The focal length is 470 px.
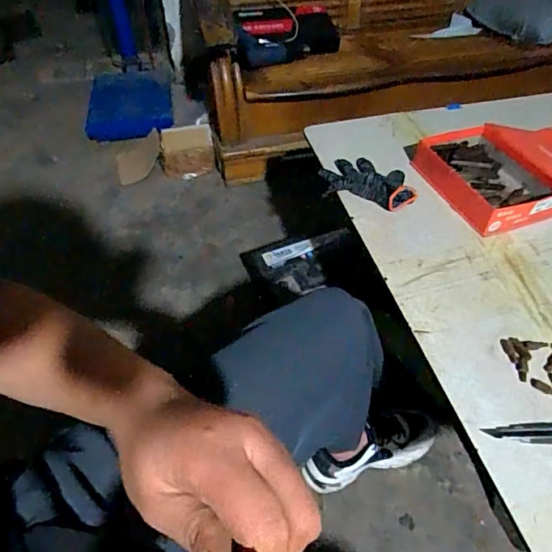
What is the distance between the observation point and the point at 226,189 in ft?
4.747

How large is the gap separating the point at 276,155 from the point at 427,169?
661 mm

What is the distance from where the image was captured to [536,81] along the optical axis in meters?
1.391

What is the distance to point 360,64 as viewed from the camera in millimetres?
1370

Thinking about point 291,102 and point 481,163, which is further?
point 291,102

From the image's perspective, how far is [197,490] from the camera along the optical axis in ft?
0.693

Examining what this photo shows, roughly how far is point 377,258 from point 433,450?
45.1cm

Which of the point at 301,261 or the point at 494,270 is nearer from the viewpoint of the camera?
the point at 494,270

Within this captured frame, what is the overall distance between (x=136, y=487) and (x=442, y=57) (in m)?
1.534

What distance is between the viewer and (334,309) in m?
0.575

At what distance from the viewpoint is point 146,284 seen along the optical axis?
1267 mm

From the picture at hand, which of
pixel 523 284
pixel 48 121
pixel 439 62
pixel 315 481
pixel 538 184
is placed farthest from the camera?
pixel 48 121

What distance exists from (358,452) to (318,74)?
1.028 m

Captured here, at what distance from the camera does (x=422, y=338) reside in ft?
1.994

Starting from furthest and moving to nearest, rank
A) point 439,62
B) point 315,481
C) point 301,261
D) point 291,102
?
point 439,62 → point 291,102 → point 301,261 → point 315,481

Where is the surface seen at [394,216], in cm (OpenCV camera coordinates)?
(19.0, -9.7, 73.7)

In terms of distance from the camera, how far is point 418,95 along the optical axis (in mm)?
1329

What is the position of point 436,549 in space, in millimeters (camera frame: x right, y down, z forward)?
(277, 464, 851)

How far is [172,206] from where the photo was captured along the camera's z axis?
1411 mm

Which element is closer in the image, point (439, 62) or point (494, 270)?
point (494, 270)

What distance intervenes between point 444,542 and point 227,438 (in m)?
0.804

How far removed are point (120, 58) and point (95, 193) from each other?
0.792 m

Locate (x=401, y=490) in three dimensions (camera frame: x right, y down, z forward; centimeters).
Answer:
(23.2, 39.1, 90.4)
